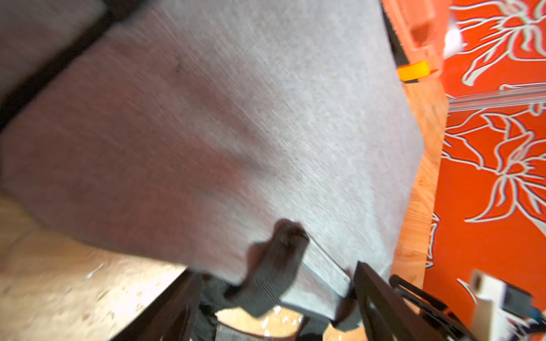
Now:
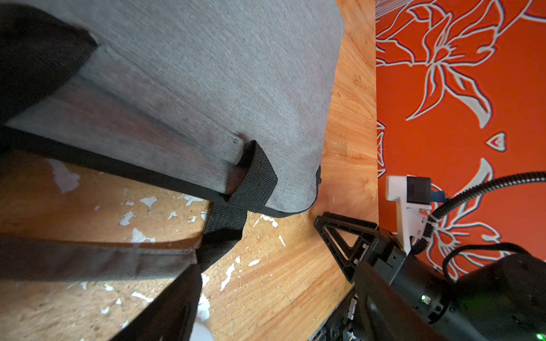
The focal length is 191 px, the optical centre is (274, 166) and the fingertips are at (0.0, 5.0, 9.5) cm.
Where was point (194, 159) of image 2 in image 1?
[326, 298]
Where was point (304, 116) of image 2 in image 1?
[386, 243]
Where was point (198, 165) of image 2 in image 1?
[327, 302]
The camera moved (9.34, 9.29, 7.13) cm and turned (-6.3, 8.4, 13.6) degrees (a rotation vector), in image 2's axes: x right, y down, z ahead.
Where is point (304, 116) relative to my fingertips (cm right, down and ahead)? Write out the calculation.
In image 1: (386, 243)
Lens distortion: small, but non-square pixels can throw off triangulation
Depth by eye ≈ 22.2 cm
Right of the camera ≈ 3.5 cm
Down from the camera ≈ -5.4 cm
Offset = (right, down, depth) - fingertips = (3.5, -5.4, 22.2) - (0.0, 5.0, 9.5) = (3.5, -10.4, 12.7) cm
If I closed now, would that point be between the fingertips? no
